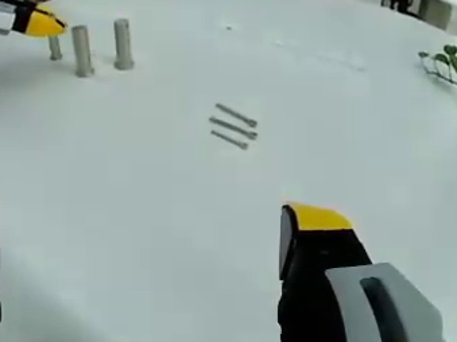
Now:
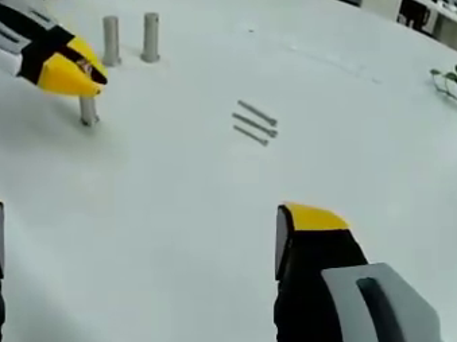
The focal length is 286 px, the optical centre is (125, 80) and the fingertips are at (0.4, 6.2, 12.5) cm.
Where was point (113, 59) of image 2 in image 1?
[86, 70]
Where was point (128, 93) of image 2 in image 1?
[104, 101]
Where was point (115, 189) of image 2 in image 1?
[94, 199]
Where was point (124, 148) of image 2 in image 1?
[104, 156]
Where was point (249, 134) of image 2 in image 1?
[227, 139]
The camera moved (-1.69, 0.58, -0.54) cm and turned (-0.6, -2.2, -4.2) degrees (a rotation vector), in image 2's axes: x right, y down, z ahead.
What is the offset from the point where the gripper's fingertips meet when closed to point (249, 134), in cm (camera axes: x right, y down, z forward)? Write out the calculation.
Match in image 1: (227, 139)
Lens distortion: too large to triangulate
Depth by eye ≈ 25.8 cm
Right of the camera ≈ 12.1 cm
Down from the camera ≈ 5.3 cm
From the fingertips = (right, down, depth) - fingertips = (12.1, 5.3, 25.8) - (0.4, 6.2, 12.5) = (11.7, -0.9, 13.3) cm
Between the fingers? no
